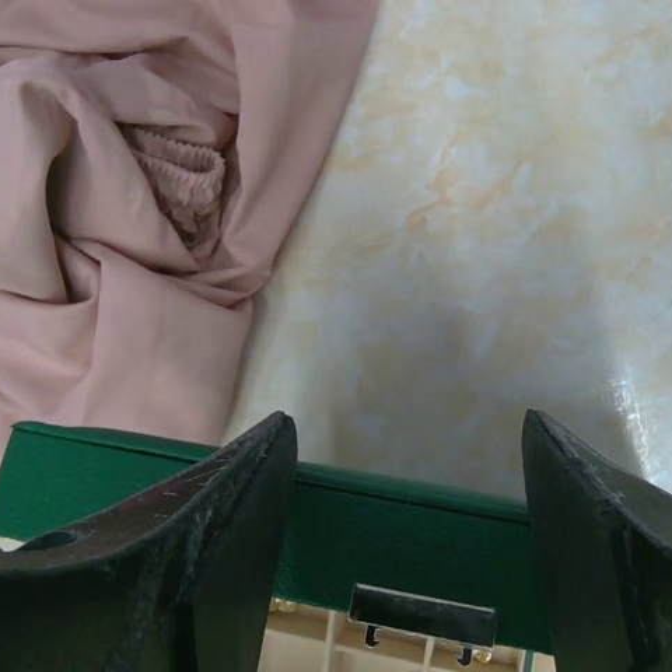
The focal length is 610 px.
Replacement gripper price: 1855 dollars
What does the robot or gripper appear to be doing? It seems to be opening or closing a box with compartments inside.
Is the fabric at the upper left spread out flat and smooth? No, the fabric is bunched up and full of folds.
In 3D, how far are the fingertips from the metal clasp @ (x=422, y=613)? Roughly 1.7in.
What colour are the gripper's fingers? The gripper's fingers are black.
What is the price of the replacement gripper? 1855 dollars
